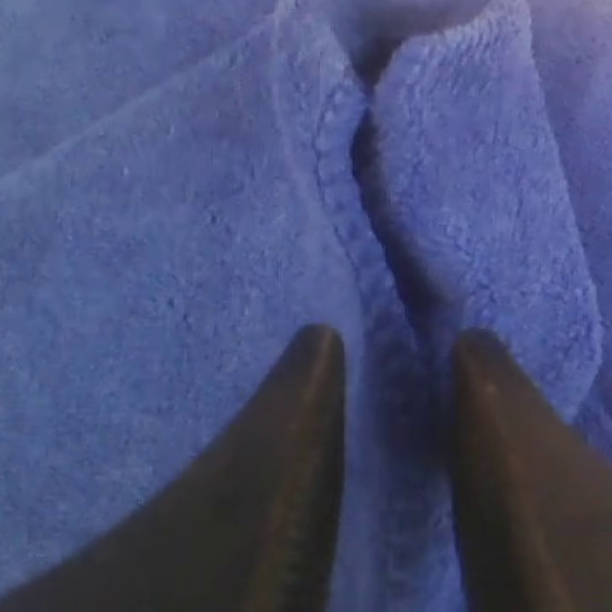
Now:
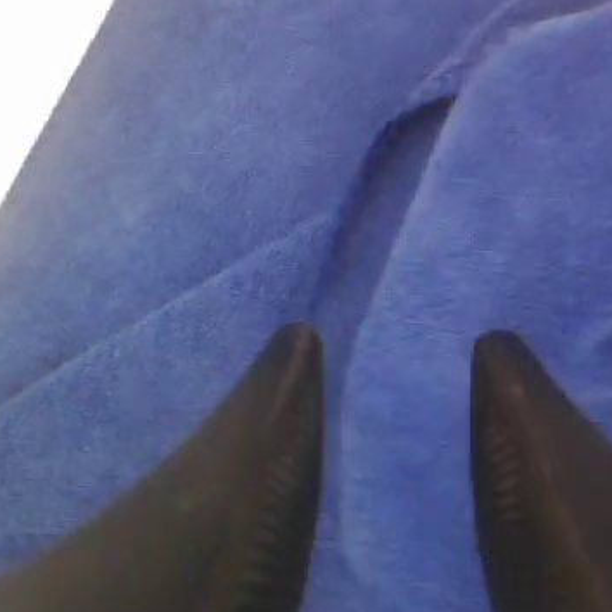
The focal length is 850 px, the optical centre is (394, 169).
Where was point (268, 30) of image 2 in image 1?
out of view
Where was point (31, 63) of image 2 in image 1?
out of view
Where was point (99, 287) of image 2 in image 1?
out of view
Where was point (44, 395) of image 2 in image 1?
out of view
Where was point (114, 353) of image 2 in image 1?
out of view
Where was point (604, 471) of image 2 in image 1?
on the gripper
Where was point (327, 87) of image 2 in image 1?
out of view
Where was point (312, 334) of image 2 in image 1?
on the gripper
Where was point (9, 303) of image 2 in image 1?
out of view
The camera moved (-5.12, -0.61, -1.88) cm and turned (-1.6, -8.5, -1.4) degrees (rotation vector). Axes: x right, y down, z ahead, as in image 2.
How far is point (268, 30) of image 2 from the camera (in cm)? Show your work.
Match in image 1: out of view, so can't triangulate
Estimated depth ≈ 21.6 cm
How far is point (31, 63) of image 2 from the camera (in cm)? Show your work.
Match in image 1: out of view, so can't triangulate
Estimated depth ≈ 22.6 cm
